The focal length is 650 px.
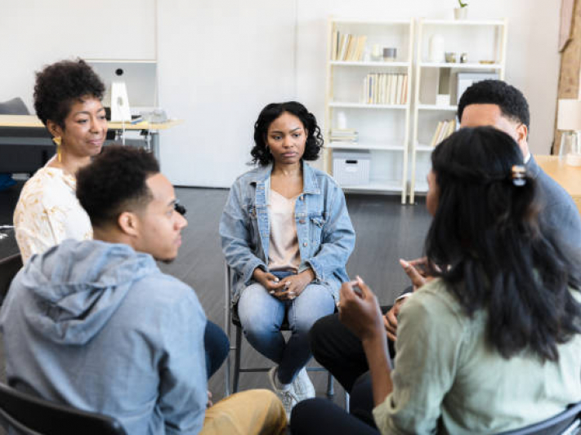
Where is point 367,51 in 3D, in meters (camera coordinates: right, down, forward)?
(0.75, -1.62, 6.30)

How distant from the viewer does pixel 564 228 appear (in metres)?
1.83

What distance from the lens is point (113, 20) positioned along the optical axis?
21.8 feet

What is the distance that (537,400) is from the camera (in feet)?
3.79

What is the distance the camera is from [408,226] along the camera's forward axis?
5.41 m

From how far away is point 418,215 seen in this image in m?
5.79

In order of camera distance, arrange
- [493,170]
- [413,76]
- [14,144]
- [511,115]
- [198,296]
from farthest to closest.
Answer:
[413,76], [14,144], [198,296], [511,115], [493,170]

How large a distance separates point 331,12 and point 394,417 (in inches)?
222

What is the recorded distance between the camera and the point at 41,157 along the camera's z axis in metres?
6.00

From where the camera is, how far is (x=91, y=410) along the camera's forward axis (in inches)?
47.1

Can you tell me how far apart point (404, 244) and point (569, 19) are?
98.1 inches

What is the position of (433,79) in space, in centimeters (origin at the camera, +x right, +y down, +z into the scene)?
(139, -134, 629)

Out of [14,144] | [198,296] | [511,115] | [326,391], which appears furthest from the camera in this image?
[14,144]

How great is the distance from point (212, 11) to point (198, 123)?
1132 mm

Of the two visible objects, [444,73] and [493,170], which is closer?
[493,170]

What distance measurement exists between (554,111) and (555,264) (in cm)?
554

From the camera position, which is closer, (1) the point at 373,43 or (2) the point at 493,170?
(2) the point at 493,170

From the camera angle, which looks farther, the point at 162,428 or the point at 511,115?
the point at 511,115

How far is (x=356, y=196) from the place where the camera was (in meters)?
6.60

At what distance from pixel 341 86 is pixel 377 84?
484mm

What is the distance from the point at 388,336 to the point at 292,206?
72 cm

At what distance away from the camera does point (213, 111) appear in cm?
669

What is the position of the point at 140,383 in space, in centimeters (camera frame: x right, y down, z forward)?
(-28, 31, 120)
